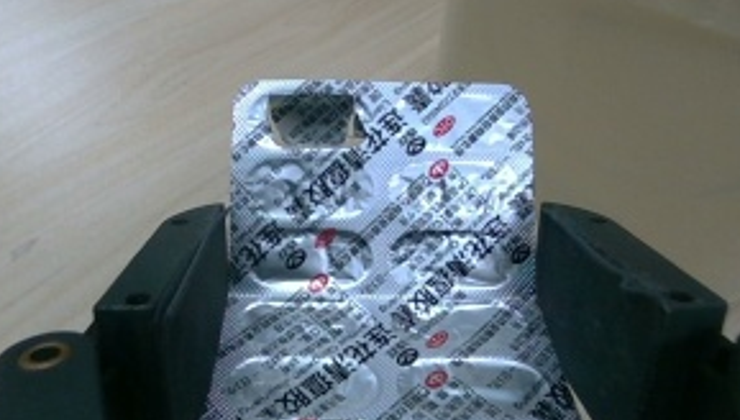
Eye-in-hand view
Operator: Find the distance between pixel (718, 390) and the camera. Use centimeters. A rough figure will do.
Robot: 7 centimeters
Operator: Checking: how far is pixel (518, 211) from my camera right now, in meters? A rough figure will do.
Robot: 0.09 meters
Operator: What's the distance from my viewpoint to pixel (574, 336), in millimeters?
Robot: 83 millimeters
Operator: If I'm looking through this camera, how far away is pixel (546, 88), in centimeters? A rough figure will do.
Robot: 17 centimeters
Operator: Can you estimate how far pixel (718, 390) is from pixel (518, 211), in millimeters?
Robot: 35 millimeters
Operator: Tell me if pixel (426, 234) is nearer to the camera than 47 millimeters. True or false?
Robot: false
